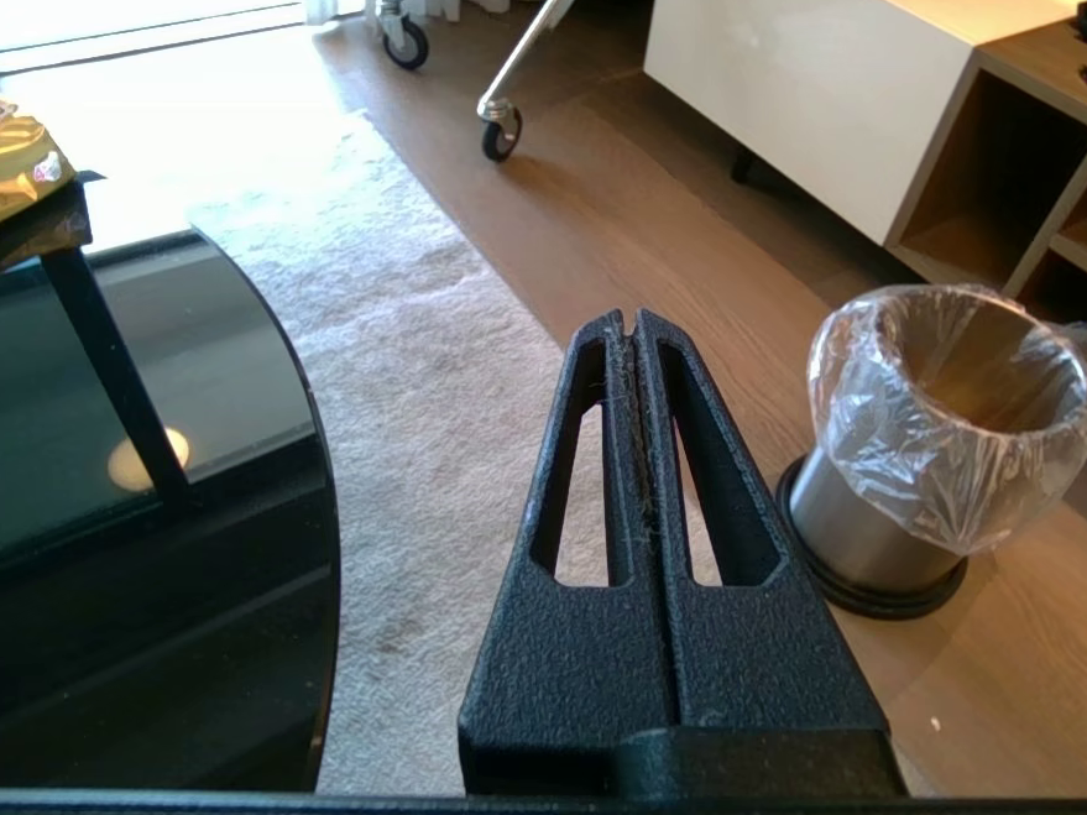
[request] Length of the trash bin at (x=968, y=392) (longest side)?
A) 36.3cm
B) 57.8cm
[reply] A
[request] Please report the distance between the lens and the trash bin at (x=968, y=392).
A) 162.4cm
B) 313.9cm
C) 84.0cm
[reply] C
